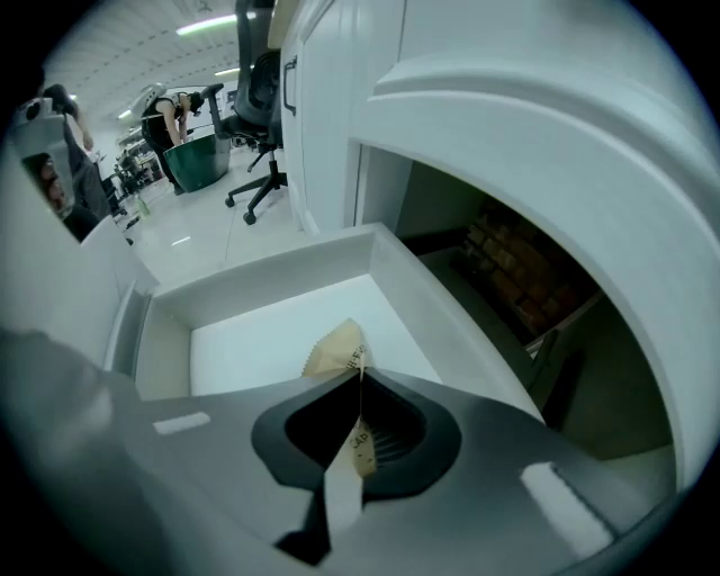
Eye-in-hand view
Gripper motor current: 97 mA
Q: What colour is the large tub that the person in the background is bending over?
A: The tub is dark green.
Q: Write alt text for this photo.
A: A wide-angle view from a gripper over an open pale drawer, with white cabinetry to the right and people working in the background.
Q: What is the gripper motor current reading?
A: 97 mA
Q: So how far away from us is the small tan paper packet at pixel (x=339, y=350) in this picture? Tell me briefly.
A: Maybe 12.2 centimetres.
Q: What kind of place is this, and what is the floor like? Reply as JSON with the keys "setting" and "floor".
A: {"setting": "large indoor workspace", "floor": "pale and shiny"}
